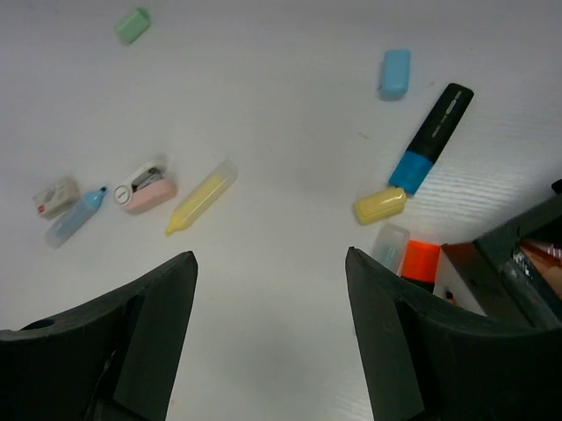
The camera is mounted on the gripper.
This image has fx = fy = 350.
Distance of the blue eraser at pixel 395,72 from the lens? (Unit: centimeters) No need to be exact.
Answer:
Around 31 cm.
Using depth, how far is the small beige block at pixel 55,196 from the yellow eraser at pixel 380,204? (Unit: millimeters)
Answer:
Around 383 mm, point to point.
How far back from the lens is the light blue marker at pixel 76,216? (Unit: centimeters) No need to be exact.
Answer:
It's 41 cm away.
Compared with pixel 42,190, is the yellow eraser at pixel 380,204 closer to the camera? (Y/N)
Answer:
Y
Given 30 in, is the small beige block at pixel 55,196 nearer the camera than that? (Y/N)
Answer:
Y
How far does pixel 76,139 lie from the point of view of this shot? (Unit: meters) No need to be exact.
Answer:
0.44 m or so.
